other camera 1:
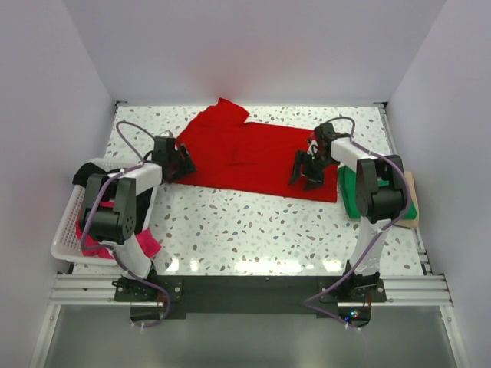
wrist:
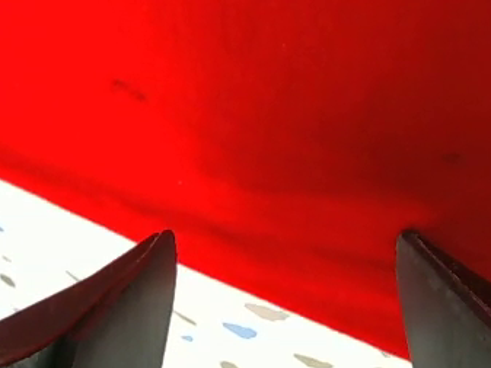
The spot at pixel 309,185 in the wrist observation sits 0.148 m from the camera.
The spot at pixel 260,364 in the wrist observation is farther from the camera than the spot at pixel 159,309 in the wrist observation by 0.117 m.
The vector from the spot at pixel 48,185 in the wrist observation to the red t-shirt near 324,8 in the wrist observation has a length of 0.142 m.
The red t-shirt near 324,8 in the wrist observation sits 0.113 m from the camera.
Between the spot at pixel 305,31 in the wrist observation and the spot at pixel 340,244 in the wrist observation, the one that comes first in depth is the spot at pixel 305,31 in the wrist observation.
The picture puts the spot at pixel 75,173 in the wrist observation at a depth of 0.203 m.
